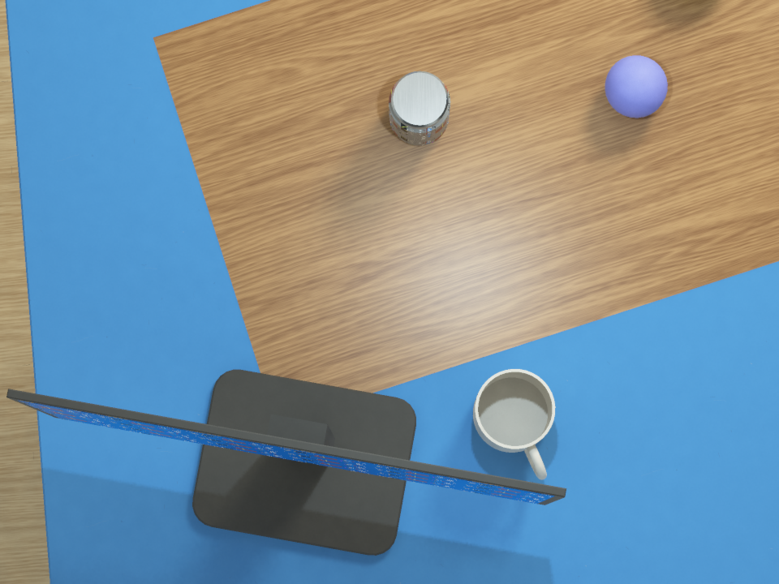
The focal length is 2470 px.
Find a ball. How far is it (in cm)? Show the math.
Position in the image: (636, 86)
Opposite edges: (614, 64), (657, 108)
Apparent size = √((657 - 614)² + (108 - 64)²) = 62 px
Real size ≈ 6.5 cm
Depth = focal length · real size / apparent size = 2470 · 6.5 / 62 = 259.0 cm
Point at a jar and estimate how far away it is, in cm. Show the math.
Position in the image: (419, 108)
Opposite edges: (389, 108), (449, 108)
Apparent size = 449 - 389 = 60 px
Real size ≈ 6.3 cm
Depth = focal length · real size / apparent size = 2470 · 6.3 / 60 = 259.4 cm
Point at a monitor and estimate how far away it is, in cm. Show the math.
Position in the image: (297, 486)
Opposite edges: (269, 537), (297, 380)
Apparent size = √((297 - 269)² + (537 - 380)²) = 159 px
Real size ≈ 16.9 cm
Depth = focal length · real size / apparent size = 2470 · 16.9 / 159 = 262.5 cm
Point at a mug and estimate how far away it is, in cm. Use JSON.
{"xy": [515, 414], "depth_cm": 263.8}
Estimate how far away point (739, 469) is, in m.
2.635
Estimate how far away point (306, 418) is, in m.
2.633
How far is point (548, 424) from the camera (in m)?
2.559
